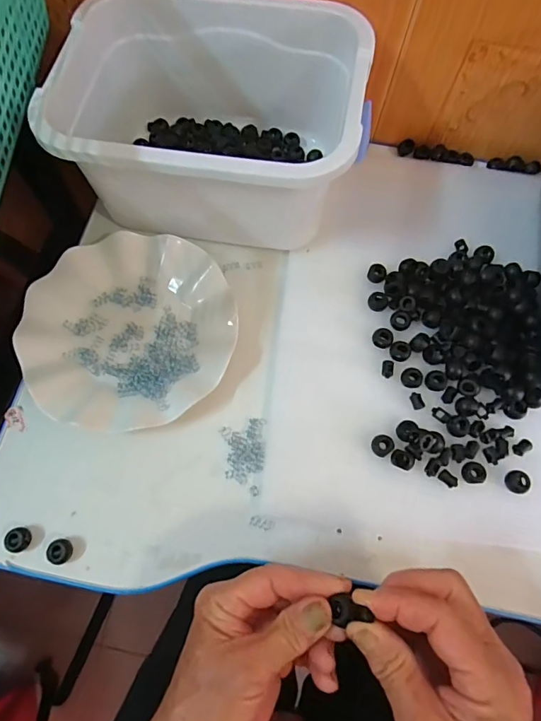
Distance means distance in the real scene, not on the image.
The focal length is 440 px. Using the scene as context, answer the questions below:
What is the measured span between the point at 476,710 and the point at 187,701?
0.488ft

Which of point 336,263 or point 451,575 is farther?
point 336,263

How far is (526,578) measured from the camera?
34.0cm

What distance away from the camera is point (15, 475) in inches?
13.97

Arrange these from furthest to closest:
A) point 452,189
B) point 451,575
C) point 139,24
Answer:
point 452,189, point 139,24, point 451,575

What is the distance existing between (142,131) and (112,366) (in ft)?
0.891

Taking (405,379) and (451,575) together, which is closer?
(451,575)

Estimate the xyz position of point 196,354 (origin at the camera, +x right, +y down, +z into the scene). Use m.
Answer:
(-0.065, -0.005, 0.384)

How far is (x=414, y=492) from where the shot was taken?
1.146ft

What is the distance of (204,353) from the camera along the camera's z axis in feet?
1.259

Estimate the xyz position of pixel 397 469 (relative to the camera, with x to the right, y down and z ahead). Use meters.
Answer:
(0.101, 0.087, 0.352)

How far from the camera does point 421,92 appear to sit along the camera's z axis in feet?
1.443

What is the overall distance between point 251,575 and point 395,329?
0.238 m

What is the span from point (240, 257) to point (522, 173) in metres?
0.319

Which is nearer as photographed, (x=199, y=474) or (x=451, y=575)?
(x=451, y=575)

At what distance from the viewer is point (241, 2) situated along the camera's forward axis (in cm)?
38.2

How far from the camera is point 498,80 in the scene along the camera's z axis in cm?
41.7

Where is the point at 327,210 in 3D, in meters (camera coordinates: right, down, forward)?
(0.056, -0.147, 0.439)

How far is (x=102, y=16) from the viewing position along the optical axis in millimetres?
376

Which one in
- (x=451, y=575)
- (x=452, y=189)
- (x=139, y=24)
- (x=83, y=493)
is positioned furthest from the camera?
(x=452, y=189)

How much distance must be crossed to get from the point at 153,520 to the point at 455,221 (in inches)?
15.58

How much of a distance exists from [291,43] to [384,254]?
0.207 m

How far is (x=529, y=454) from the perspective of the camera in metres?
0.360
